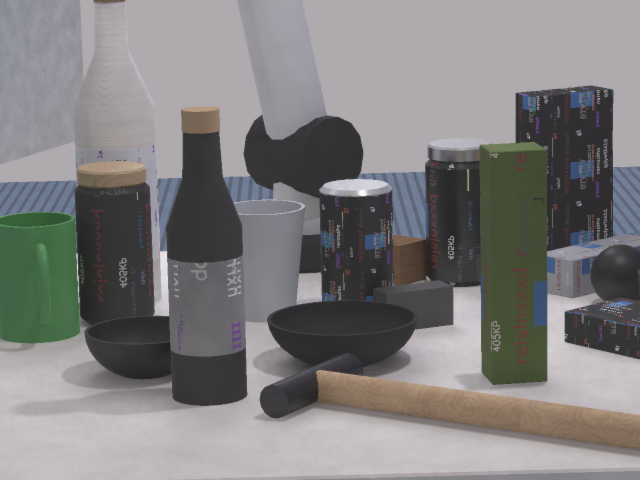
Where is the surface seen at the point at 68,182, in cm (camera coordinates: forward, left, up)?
(652.5, 73.7, 16.8)

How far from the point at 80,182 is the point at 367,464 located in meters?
0.523

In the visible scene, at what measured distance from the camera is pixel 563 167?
7.209ft

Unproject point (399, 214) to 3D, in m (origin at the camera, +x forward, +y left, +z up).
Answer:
(5.923, -0.211, 0.068)

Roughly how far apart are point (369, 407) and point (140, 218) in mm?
375

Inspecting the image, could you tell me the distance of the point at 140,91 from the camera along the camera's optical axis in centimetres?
206.8

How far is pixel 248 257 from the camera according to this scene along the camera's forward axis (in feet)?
6.569

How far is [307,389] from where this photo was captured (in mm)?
1725

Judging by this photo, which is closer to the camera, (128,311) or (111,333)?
(111,333)

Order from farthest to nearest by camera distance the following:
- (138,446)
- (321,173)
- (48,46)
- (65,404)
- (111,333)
(48,46), (321,173), (111,333), (65,404), (138,446)

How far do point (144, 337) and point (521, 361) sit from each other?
0.327 m

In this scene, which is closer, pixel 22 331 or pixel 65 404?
pixel 65 404

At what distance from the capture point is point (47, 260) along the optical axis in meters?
1.921

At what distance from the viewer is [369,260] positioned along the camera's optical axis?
1.992 meters

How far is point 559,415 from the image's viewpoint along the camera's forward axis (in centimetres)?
162.8

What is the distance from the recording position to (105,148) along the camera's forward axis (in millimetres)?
2057

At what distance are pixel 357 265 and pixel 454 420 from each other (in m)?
0.338
